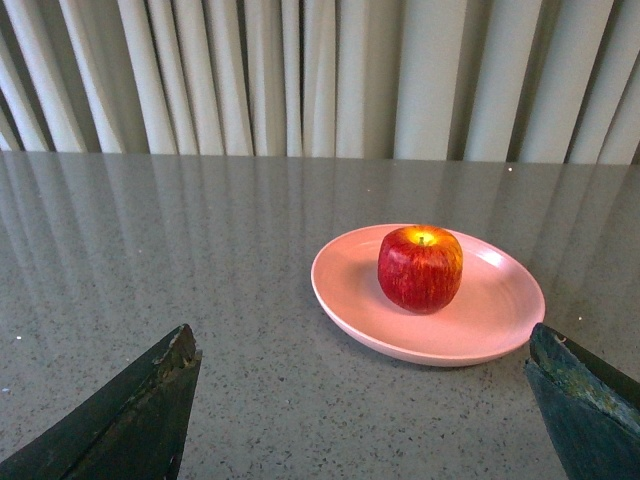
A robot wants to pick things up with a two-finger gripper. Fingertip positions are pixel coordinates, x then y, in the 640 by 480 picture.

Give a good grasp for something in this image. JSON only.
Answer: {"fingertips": [[365, 263], [473, 282]]}

